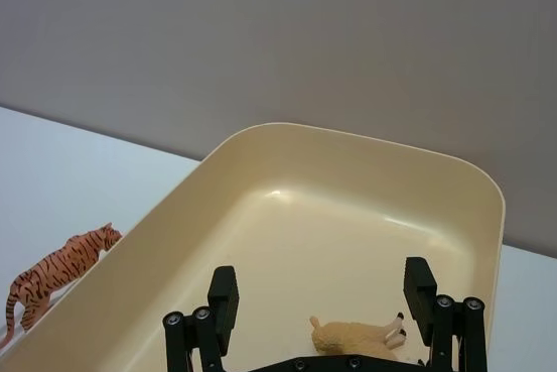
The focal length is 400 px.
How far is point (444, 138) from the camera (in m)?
0.315
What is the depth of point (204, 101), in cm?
41.1
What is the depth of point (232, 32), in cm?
33.5
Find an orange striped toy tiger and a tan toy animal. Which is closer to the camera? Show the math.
Orange striped toy tiger: at (68, 262), depth ~ 32.4 cm
Tan toy animal: at (335, 338), depth ~ 28.2 cm
Comparison: 28.2 < 32.4
Closer to the camera: tan toy animal
